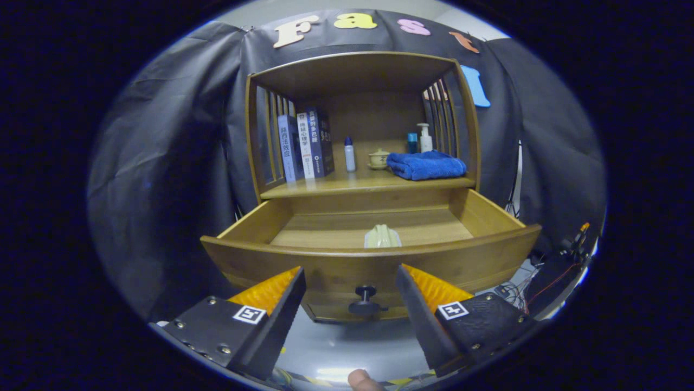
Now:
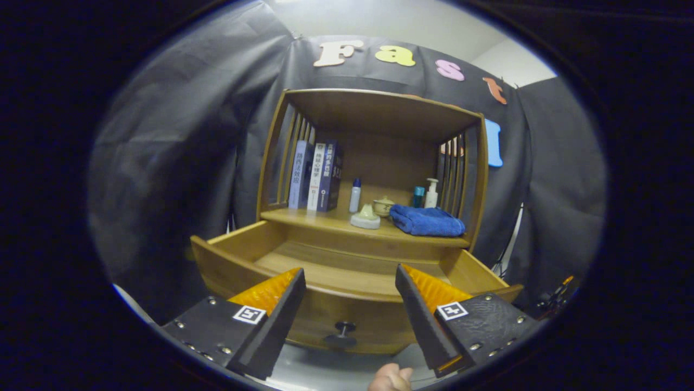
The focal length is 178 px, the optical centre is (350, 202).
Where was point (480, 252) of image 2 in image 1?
[487, 191]
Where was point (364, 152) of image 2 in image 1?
[347, 112]
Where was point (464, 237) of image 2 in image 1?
[468, 175]
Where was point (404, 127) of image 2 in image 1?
[380, 80]
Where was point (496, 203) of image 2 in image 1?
[491, 142]
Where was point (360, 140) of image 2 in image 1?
[340, 101]
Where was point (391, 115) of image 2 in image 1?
[364, 72]
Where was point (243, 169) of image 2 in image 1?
[233, 158]
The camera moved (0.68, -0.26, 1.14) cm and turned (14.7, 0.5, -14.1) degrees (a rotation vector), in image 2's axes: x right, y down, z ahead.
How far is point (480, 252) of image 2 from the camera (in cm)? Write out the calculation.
Match in image 1: (487, 191)
Lens distortion: too large to triangulate
Depth by eye ≈ 72.8 cm
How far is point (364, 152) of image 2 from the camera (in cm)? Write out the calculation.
Match in image 1: (347, 112)
Lens distortion: too large to triangulate
Depth by eye ≈ 70.7 cm
